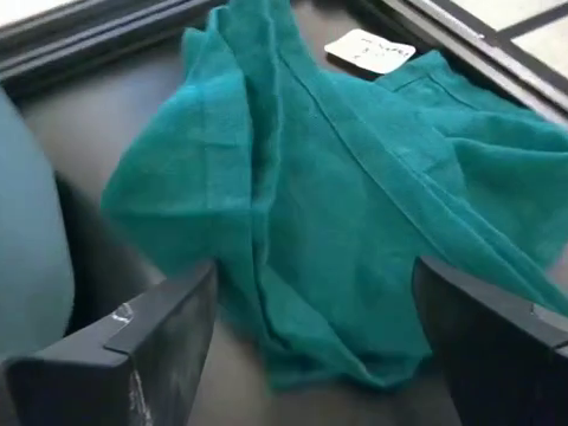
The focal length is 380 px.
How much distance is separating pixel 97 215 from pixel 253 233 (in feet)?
0.47

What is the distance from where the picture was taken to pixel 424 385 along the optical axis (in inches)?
6.09

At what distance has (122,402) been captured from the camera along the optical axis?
0.06 metres

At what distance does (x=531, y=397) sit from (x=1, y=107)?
21.3 cm

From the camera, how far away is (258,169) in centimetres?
11.9

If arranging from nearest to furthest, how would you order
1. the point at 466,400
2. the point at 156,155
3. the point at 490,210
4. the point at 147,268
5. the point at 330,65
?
the point at 466,400 → the point at 156,155 → the point at 490,210 → the point at 147,268 → the point at 330,65

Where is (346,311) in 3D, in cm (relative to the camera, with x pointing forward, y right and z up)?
(14.2, 2.3, -3.7)

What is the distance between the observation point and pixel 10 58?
0.957 ft

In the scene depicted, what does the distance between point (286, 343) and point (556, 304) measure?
0.320 feet

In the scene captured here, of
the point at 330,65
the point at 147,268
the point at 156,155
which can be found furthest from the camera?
the point at 330,65

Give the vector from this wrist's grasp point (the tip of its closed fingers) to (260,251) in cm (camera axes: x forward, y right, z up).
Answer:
(0.5, -1.9, 0.7)

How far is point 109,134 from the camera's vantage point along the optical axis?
0.827 ft

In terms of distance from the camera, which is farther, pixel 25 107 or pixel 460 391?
pixel 25 107

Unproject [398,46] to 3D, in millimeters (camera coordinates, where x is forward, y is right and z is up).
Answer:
(260, 78, 113)

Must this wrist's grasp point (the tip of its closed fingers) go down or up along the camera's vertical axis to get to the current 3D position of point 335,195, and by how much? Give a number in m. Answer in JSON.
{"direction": "up", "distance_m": 0.025}

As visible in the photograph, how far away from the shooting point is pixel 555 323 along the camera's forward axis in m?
0.07

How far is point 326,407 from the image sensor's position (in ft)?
0.51

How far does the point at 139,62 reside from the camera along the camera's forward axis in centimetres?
29.6

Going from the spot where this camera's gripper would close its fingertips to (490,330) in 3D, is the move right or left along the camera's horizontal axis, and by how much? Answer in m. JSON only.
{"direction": "right", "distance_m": 0.028}

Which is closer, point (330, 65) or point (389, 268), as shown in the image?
point (389, 268)

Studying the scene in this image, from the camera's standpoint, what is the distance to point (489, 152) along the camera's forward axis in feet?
0.55

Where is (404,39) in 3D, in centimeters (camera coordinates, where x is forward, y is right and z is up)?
(27.2, 8.6, 12.3)

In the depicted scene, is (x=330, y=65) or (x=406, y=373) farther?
(x=330, y=65)

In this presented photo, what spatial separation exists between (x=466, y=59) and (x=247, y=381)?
22.3cm

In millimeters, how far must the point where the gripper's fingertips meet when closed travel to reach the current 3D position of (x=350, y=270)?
36

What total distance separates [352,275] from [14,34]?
0.33m

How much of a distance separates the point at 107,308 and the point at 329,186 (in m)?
0.12
